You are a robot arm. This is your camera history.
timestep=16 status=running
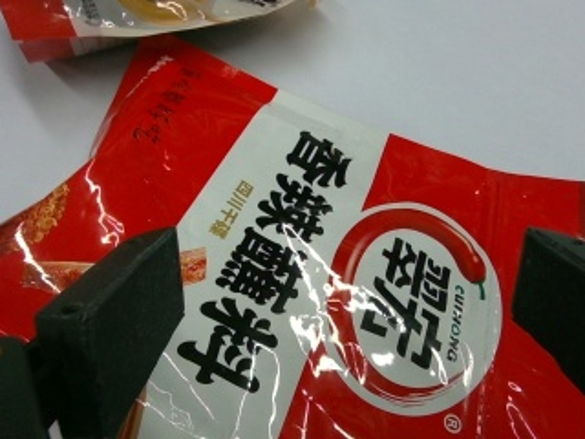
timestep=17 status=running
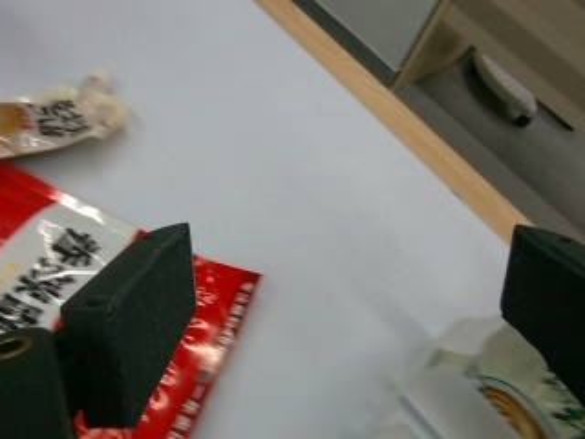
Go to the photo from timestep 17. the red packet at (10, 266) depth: 26 cm
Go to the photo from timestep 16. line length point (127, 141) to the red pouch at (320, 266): 8 cm
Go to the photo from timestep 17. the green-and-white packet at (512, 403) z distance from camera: 25 cm
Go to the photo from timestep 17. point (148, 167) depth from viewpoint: 34 cm
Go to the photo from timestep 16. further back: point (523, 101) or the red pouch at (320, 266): Point (523, 101)
